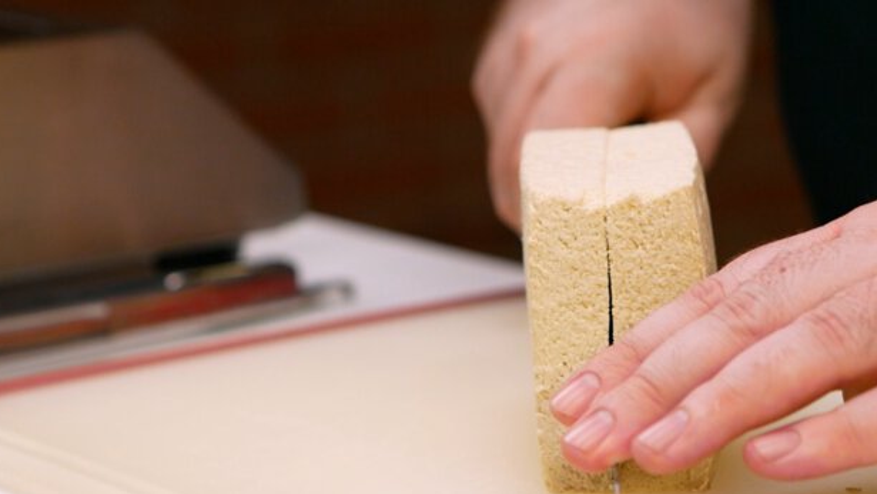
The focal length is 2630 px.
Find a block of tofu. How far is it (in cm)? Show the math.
Position in the image: (608, 259)
Opposite edges: (582, 490), (619, 130)
Span in pixels = √((619 - 582)² + (490 - 130)²) = 362 px
Real span ≈ 9.0 cm
Depth = focal length × real span / span in pixels = 2630 × 9.0 / 362 = 65.4 cm
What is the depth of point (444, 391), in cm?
76.4
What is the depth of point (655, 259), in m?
0.654
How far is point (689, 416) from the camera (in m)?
0.594
